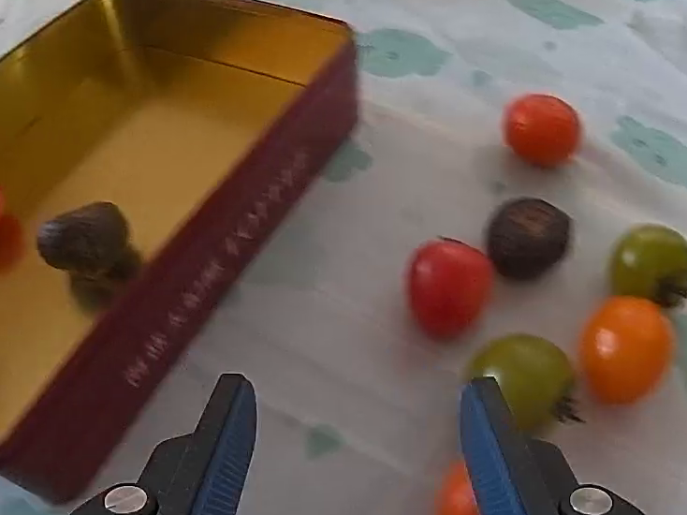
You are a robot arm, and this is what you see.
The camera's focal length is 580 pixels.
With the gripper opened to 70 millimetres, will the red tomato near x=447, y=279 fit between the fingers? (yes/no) Yes
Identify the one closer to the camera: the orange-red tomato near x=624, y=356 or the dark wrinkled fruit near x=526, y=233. The orange-red tomato
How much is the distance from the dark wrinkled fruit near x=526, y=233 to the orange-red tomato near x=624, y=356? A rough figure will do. 62 millimetres
